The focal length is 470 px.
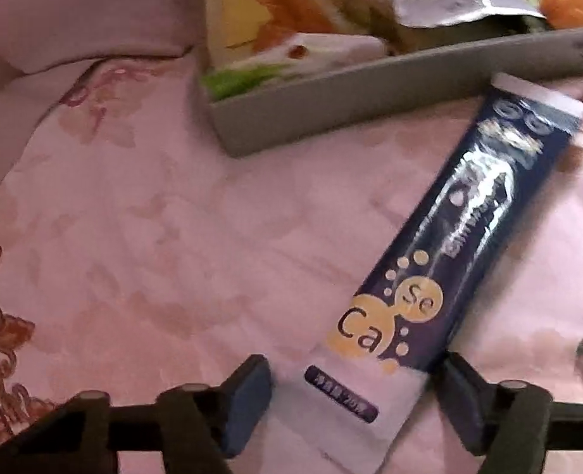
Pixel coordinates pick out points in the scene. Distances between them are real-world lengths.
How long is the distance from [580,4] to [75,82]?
0.974 feet

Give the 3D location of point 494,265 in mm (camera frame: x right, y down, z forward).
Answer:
(72, 10, 155)

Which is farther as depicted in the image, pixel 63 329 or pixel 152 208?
pixel 152 208

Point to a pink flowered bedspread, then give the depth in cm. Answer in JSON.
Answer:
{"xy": [112, 219], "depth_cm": 20.1}

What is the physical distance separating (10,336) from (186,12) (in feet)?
0.751

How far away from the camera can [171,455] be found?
75mm

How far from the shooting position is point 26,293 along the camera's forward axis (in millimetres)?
189

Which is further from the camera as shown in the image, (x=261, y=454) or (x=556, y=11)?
(x=556, y=11)

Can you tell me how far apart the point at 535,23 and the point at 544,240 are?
10.4cm

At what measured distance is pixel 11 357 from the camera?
17.3 centimetres

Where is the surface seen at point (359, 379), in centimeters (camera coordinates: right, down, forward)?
(2.1, 4.6, 14.5)

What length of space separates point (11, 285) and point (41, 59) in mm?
173

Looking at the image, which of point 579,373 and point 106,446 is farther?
point 579,373

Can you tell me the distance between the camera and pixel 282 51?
178 millimetres

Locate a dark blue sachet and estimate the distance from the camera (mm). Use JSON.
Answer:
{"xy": [454, 258], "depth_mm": 152}

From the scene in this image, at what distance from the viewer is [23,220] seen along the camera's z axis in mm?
209

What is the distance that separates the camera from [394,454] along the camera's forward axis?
0.453ft

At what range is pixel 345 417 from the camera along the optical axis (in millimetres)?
144

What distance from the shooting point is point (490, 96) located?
0.613 feet
